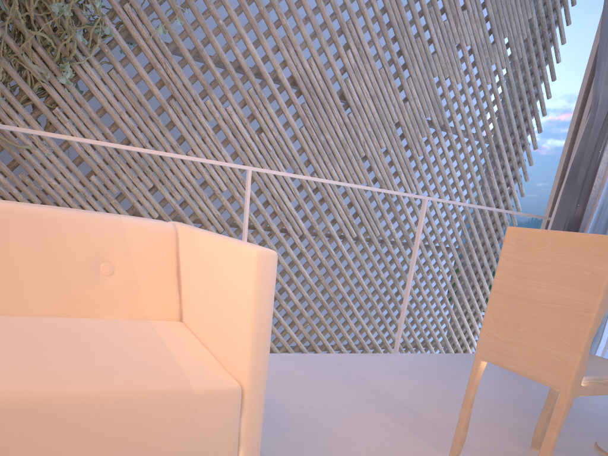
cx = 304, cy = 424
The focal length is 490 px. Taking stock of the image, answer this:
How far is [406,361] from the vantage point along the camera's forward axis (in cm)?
156

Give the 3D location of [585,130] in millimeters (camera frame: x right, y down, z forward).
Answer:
(867, -905, 1507)

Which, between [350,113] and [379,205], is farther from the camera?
[379,205]

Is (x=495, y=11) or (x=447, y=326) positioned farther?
(x=447, y=326)

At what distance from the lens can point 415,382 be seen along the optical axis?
1.36 meters

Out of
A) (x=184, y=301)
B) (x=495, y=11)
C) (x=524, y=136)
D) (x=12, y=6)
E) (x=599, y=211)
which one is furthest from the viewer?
(x=524, y=136)

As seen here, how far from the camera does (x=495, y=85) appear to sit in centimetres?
337

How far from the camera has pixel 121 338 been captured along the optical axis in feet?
2.06

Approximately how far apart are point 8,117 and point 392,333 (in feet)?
8.72

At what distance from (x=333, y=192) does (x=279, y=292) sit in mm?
701

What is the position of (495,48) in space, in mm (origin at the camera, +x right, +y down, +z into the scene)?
(1276, -2503, 3257)

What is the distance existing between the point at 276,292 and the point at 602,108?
1.97 m

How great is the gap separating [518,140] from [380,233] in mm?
1378

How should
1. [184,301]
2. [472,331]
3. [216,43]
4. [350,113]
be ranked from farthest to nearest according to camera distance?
[472,331], [350,113], [216,43], [184,301]

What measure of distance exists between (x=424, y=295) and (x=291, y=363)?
2723mm

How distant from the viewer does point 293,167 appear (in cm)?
288

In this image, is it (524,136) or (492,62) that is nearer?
(492,62)

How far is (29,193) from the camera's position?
228 centimetres

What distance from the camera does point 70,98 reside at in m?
2.22

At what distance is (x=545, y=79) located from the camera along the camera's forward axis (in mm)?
3577

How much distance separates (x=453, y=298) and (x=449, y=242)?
45cm

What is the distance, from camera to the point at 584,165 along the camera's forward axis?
1.55m

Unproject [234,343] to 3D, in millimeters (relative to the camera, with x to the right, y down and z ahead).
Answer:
(-81, -94, 569)
